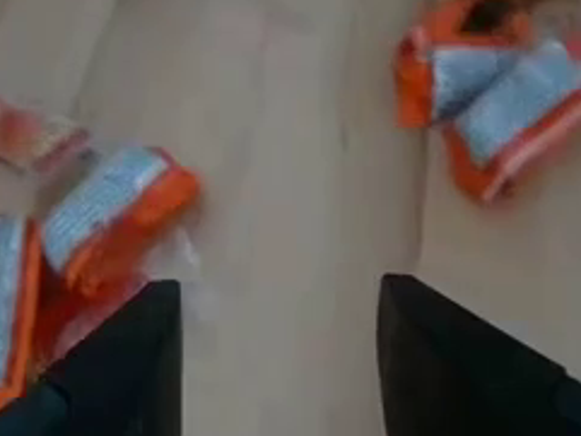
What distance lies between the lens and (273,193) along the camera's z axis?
11.32 inches

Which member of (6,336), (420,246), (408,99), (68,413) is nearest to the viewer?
(68,413)

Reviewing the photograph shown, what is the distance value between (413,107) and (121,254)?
0.128 meters

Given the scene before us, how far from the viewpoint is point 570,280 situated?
27.7cm

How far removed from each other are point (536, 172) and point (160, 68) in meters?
0.150

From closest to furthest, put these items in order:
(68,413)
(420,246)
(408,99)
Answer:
(68,413), (420,246), (408,99)

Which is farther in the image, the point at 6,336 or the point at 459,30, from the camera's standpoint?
the point at 459,30

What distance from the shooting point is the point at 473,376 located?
0.078m

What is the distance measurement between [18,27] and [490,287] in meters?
0.218

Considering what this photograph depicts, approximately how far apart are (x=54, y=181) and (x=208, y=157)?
0.058 m

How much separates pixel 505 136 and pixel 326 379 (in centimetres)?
10.4

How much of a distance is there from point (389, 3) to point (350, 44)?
1.20 inches

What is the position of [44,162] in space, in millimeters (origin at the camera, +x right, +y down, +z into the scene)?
(-89, -20, 275)

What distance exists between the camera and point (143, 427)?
0.250 ft

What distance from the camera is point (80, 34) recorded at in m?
0.325

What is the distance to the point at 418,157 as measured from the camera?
30.1 cm

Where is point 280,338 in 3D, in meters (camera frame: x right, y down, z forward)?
(-0.004, 0.039, 0.258)

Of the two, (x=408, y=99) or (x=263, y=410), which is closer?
(x=263, y=410)

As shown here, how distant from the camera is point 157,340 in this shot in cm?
8.6

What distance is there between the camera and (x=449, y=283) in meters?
0.273

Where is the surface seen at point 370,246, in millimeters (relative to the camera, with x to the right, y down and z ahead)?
(26, 10, 278)

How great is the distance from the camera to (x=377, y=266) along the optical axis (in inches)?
10.80

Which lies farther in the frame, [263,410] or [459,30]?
[459,30]
